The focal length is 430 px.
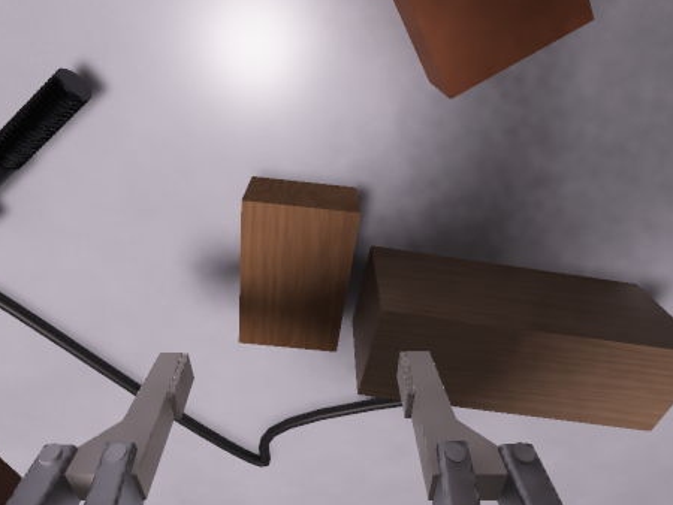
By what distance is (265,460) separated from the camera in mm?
237

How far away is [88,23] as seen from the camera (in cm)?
13.1

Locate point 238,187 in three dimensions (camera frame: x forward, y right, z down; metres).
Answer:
(0.160, -0.038, -0.025)

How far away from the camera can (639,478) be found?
0.257 metres

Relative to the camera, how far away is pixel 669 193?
6.51 inches

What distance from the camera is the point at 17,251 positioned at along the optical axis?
0.173 metres

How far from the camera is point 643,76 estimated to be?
0.144 metres

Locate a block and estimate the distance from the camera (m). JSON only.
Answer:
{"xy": [295, 262], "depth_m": 0.151}

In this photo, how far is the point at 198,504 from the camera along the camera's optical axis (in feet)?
0.880

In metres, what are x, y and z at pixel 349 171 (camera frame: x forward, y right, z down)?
(0.158, 0.004, -0.030)

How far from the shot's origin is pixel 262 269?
0.153 metres
